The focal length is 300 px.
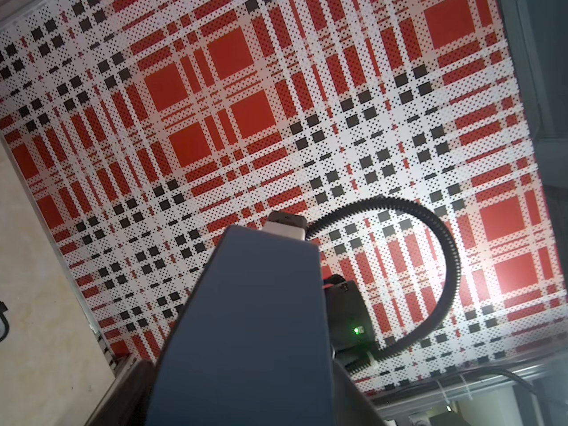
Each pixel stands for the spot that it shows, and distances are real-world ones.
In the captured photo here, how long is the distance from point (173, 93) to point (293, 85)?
0.780ft

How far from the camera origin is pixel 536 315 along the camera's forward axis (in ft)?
2.309

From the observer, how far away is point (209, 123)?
0.582 meters

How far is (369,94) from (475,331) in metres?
0.513

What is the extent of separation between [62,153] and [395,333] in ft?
2.653

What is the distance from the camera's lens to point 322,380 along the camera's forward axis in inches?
3.12

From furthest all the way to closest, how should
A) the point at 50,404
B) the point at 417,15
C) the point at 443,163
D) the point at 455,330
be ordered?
the point at 455,330 > the point at 443,163 > the point at 417,15 > the point at 50,404

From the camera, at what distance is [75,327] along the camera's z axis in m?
0.541

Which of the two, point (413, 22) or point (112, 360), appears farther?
point (112, 360)

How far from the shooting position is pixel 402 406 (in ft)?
2.283

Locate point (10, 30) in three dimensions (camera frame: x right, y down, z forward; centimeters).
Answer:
(-55.3, -34.7, 51.6)

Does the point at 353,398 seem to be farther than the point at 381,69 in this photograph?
No

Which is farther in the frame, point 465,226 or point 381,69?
point 465,226

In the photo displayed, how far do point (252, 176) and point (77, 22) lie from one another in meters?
0.451

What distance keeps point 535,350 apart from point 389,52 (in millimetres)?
643

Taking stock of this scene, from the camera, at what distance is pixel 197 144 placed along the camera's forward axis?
589 millimetres

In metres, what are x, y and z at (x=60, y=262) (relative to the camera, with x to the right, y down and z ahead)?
(-0.498, 0.103, 0.595)

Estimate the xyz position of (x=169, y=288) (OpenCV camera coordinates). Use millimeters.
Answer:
(-262, 161, 651)

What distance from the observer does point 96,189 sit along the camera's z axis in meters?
0.592

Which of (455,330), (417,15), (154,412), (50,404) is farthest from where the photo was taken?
(455,330)

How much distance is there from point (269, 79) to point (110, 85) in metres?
0.322

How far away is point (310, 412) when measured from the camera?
0.240 ft

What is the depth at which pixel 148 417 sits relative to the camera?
6.4 cm
